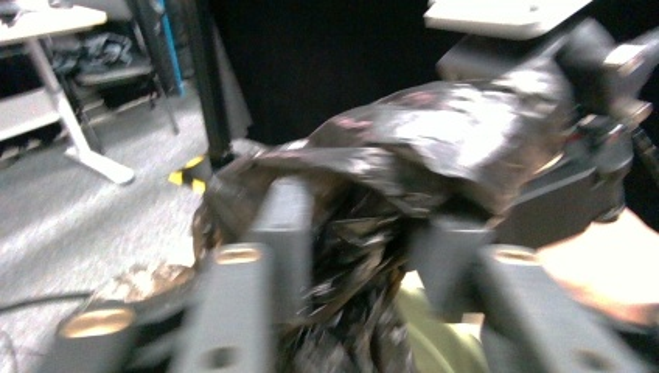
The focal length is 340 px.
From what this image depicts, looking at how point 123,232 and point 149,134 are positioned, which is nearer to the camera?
point 123,232

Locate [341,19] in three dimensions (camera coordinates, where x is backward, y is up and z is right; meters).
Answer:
(-0.945, 0.471, 0.033)

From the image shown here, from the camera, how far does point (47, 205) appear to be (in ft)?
4.73

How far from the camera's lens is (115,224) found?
54.09 inches

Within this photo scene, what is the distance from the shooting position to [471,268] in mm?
81

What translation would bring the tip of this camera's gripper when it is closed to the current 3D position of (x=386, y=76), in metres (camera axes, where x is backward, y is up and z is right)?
(-0.844, 0.320, 0.151)

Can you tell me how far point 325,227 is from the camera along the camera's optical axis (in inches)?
3.78

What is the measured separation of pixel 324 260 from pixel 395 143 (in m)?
0.04

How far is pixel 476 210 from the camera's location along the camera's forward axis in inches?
3.36

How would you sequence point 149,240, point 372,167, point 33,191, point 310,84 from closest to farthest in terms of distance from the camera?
point 372,167
point 310,84
point 149,240
point 33,191

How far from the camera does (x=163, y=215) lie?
4.680ft

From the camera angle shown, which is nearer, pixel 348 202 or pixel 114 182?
pixel 348 202

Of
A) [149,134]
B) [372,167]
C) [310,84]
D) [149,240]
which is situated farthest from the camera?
[149,134]

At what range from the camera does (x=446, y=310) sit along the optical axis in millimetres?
80

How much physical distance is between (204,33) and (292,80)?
1.289 ft

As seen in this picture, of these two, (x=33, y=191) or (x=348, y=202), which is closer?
(x=348, y=202)

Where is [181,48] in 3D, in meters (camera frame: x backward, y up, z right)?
(-2.111, 0.867, -0.934)

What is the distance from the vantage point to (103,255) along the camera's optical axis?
125.0 cm

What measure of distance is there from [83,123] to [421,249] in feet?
7.29

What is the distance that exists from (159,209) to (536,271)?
159.8cm

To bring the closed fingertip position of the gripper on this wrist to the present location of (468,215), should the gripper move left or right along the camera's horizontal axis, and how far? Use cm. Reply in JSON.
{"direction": "right", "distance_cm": 2.5}

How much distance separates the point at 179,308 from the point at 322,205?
0.142 feet

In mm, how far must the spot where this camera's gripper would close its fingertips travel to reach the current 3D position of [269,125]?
1390

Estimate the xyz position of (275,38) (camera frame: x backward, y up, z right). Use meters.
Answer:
(-1.152, 0.510, -0.184)

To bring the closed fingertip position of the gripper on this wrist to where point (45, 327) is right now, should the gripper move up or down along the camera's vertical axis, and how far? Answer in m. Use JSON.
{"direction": "down", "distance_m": 0.422}

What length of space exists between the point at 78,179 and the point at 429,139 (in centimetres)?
194.6

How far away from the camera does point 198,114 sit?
2.18m
